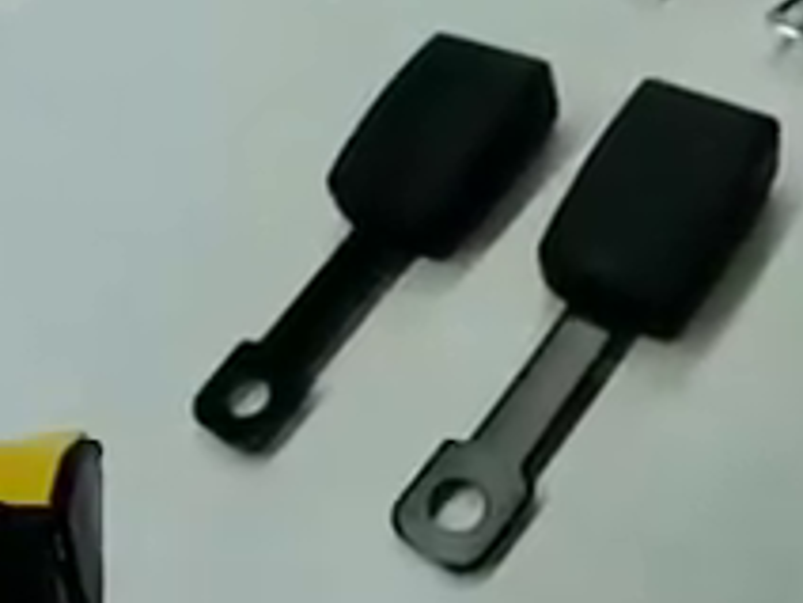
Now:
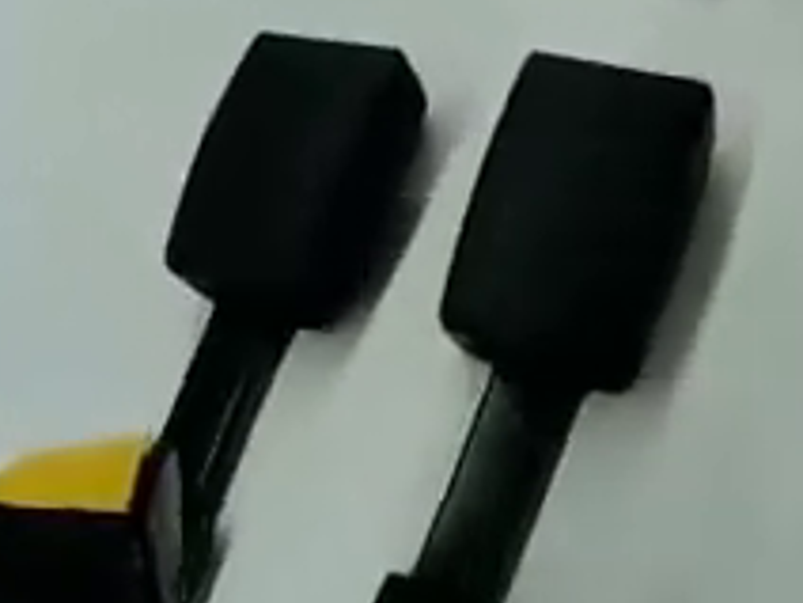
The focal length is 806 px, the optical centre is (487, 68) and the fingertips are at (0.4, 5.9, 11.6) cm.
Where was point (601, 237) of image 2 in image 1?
[675, 207]
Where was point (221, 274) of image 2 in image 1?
[367, 204]
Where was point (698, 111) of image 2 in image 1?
[767, 138]
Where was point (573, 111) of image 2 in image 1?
[670, 126]
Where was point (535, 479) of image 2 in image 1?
[583, 394]
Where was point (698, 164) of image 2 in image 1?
[761, 178]
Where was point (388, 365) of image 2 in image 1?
[485, 295]
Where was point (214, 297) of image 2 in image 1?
[355, 221]
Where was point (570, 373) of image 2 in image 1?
[629, 319]
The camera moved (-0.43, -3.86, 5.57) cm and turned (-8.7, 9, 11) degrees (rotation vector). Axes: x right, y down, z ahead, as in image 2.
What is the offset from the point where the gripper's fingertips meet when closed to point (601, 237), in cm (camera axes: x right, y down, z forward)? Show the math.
Match in image 1: (675, 207)
Lens distortion: small
With the camera's turn undone = (675, 207) rotated by (8.7, -9, -11) degrees = (555, 57)
Shift in y = 57 − 237 = -180 px
Pixels from centre = 57 − 68 = -11 px
Depth = (focal length × move down − pixels from centre × move ahead) / shift = (806 × (-3.86) − (-11) × 5.57) / (-180) = (-3111.16 − (-61.27)) / (-180) = -3049.89 / (-180) = 16.9 cm
Right of the camera = (x − centre x) × depth / focal length = (601 − 487) × 16.9 / 806 = 2.4 cm
Down from the camera = (y − centre y) × depth / focal length = (237 − 68) × 16.9 / 806 = 3.5 cm
From the fingertips = (right, down, depth) − fingertips = (2.4, 3.5, 16.9) − (0.4, 5.9, 11.6) = (2.0, -2.4, 5.3) cm
Between the fingers? no
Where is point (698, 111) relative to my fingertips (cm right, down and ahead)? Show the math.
Match in image 1: (767, 138)
Lens distortion: small
With the camera's turn undone = (767, 138) rotated by (8.7, -9, -11) degrees = (629, -25)
Shift in y = -25 − 111 = -136 px
Pixels from centre = -25 − 68 = -93 px
Depth = (focal length × move down − pixels from centre × move ahead) / shift = (806 × (-3.86) − (-93) × 5.57) / (-136) = (-3111.16 − (-518.01)) / (-136) = -2593.15 / (-136) = 19.1 cm
Right of the camera = (x − centre x) × depth / focal length = (698 − 487) × 19.1 / 806 = 5.0 cm
Down from the camera = (y − centre y) × depth / focal length = (111 − 68) × 19.1 / 806 = 1.0 cm
From the fingertips = (right, down, depth) − fingertips = (5.0, 1.0, 19.1) − (0.4, 5.9, 11.6) = (4.6, -4.9, 7.5) cm
Between the fingers? no
